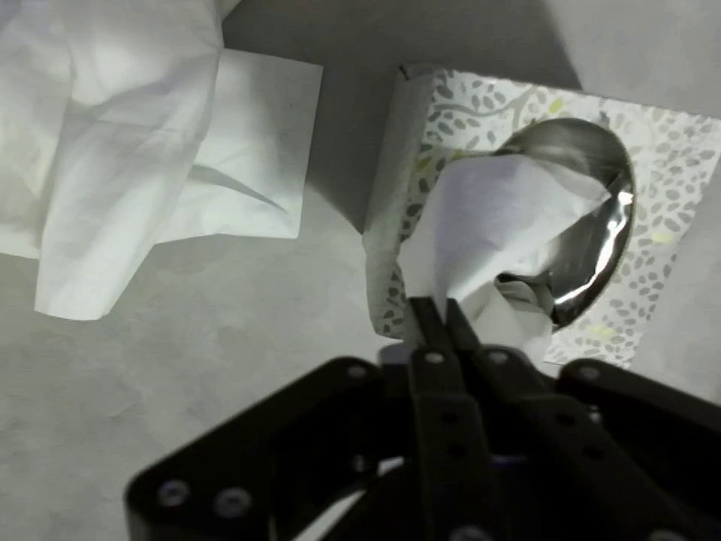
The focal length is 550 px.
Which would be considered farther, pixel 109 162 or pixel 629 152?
pixel 109 162

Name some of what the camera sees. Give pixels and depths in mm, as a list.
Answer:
- white tissue (495,214): 172 mm

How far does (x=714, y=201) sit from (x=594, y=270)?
0.586ft

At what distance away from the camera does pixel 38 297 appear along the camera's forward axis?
27.3 centimetres

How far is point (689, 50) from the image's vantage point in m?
0.316

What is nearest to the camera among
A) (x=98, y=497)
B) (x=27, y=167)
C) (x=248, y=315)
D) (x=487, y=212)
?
(x=487, y=212)

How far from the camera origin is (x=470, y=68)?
31.9 centimetres

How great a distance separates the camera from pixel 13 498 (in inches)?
17.47

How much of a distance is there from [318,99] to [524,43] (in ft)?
0.393

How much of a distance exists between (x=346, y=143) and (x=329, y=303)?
0.110 m

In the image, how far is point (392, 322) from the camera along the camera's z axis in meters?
0.242

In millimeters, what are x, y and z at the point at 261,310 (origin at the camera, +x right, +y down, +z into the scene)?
(-69, 28, 379)

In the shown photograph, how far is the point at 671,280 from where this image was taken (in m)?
0.366

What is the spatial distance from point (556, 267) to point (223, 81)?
0.682 feet

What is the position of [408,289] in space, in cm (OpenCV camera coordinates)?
(1.6, 0.6, 18.3)

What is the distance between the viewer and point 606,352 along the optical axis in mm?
238

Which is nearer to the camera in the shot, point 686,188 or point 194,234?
point 686,188

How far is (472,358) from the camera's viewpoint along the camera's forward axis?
0.428 feet
